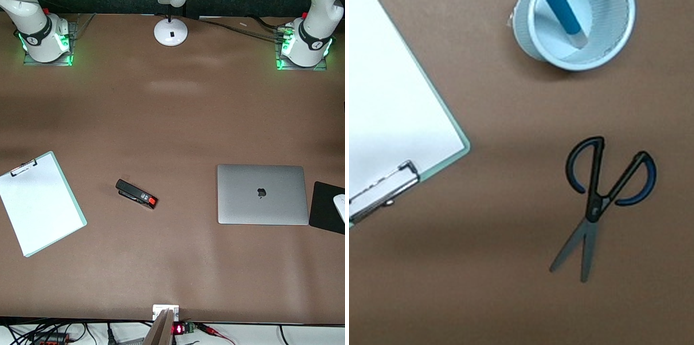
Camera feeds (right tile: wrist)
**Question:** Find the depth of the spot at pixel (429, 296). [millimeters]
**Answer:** Looks like 581 millimeters.

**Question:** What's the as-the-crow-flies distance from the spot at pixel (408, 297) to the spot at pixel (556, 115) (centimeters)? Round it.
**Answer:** About 26 centimeters, straight-line.

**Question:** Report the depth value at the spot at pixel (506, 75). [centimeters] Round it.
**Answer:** The depth is 55 centimeters.

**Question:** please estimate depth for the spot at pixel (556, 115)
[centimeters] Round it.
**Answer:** The camera is 56 centimeters from the spot at pixel (556, 115).

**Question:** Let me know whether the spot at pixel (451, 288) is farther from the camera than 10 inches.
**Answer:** yes

